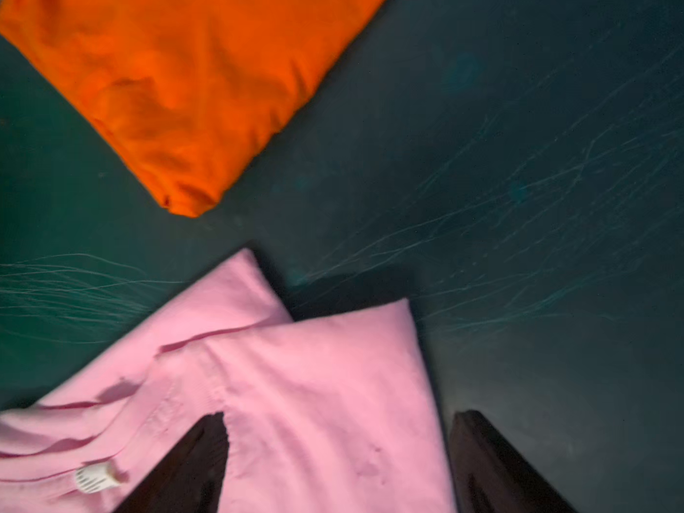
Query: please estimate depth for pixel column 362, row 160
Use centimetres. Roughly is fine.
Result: Around 16 centimetres
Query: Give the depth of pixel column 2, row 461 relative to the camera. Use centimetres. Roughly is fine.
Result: Around 20 centimetres
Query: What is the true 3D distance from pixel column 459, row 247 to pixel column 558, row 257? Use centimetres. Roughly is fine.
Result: Around 4 centimetres
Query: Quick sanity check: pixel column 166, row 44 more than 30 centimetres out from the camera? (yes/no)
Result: No
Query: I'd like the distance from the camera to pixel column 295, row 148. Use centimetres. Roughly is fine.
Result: Around 17 centimetres
